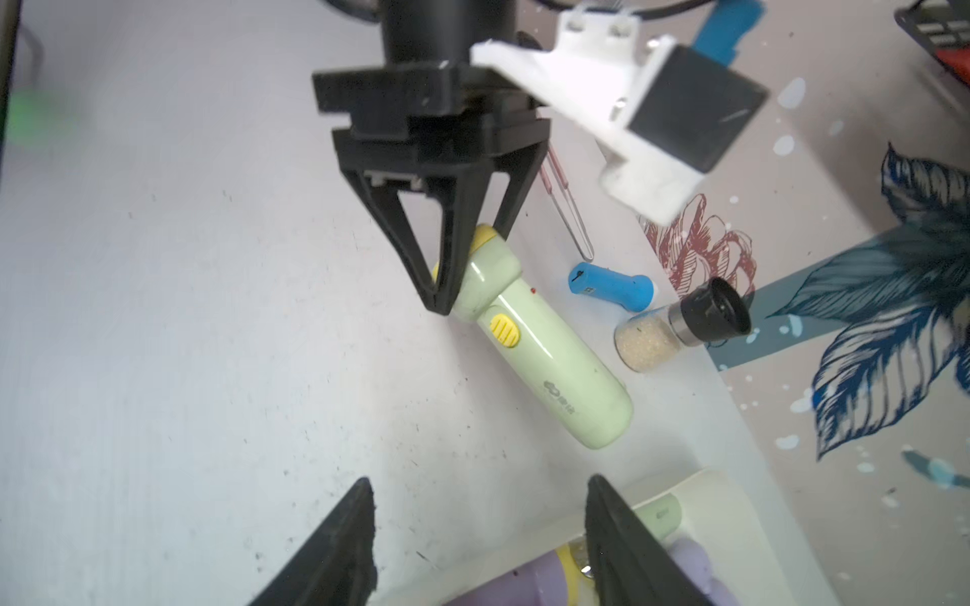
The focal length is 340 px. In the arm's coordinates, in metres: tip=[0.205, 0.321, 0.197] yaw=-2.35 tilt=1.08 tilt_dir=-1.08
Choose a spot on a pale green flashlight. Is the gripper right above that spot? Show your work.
Pale green flashlight: pixel (551, 362)
Going straight down, the gripper lands at: (351, 507)
Gap right in the image: about 0.053 m
Gap up in the image: about 0.056 m
Image right, in the arm's axes = (cos(yaw), sin(yaw)) = (cos(-2.35), sin(-2.35)) = (-0.703, -0.711)
Image up, in the arm's axes = (-sin(yaw), cos(yaw)) = (0.711, -0.703)
Move = gap right * image right + gap up * image up = 0.053 * (-0.703, -0.711) + 0.056 * (0.711, -0.703) = (0.003, -0.077) m
New position = tip + move = (0.205, 0.321) + (0.003, -0.077) = (0.208, 0.244) m
Length of the move = sqrt(0.003^2 + (-0.077)^2) = 0.077 m
Lined up (within 0.02 m)? 0.077 >= 0.02, so no
